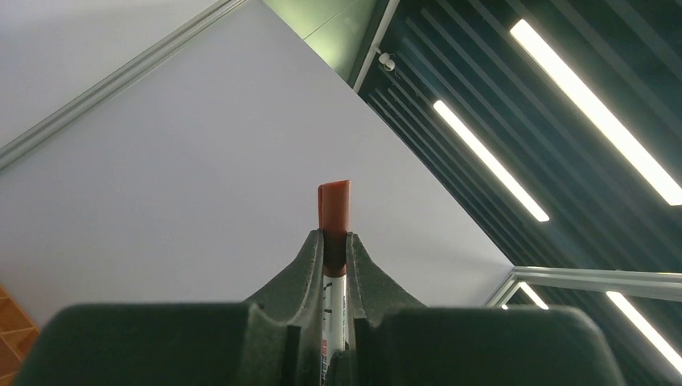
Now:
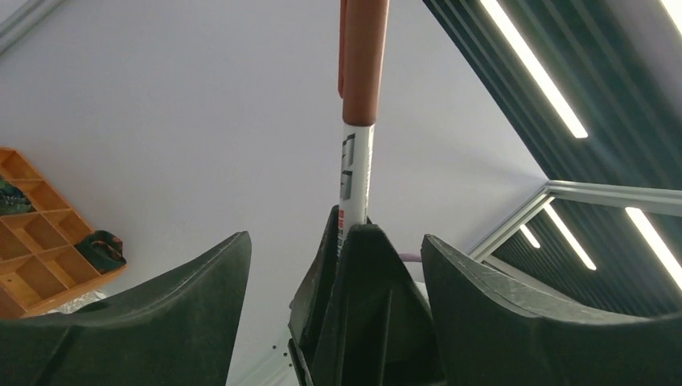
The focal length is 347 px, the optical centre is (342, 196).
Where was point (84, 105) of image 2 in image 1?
[66, 219]
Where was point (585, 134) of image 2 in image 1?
[547, 219]
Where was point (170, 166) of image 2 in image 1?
[147, 275]
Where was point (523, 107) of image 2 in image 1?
[488, 196]
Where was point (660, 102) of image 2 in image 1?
[603, 188]
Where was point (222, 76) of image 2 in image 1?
[203, 187]
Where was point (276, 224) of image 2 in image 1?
hidden
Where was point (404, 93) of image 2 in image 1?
[372, 195]
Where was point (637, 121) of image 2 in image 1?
[588, 204]
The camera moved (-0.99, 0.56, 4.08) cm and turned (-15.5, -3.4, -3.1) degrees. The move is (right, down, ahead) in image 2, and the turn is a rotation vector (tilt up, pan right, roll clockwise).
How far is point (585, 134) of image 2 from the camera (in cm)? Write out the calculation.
In image 1: (547, 219)
Lens distortion: small
With the camera's turn undone = (547, 219) rotated by (15.5, 3.4, 3.1) degrees = (580, 136)
Shift in x = 580 − 585 = -5 px, too small to triangulate
Estimated depth ≈ 215.4 cm
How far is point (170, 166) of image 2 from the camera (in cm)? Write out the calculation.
In image 1: (147, 275)
Lens distortion: small
With the camera's turn undone = (147, 275) rotated by (15.5, 3.4, 3.1) degrees = (176, 169)
Shift in x = 176 − 170 = 6 px, too small to triangulate
Estimated depth ≈ 77.5 cm
